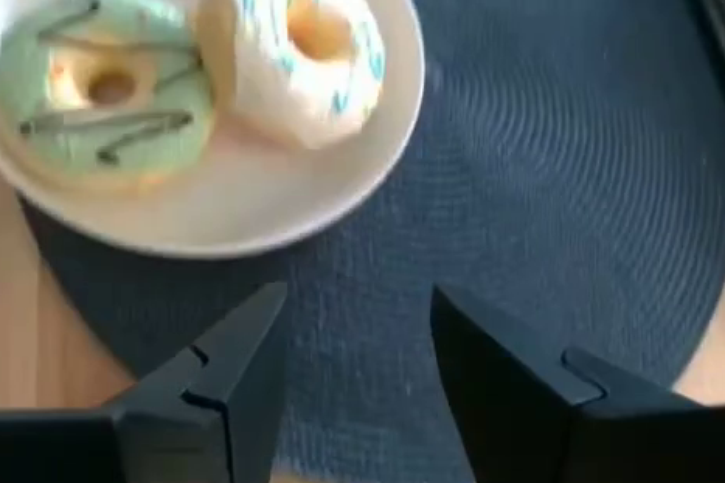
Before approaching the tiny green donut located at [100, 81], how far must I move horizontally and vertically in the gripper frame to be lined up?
Go 3.8 in to the left and 1.4 in up.
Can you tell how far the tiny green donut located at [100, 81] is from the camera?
Depth: 7.7 in.
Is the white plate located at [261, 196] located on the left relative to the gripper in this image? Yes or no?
yes
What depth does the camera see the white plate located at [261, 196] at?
8.2 in or so.
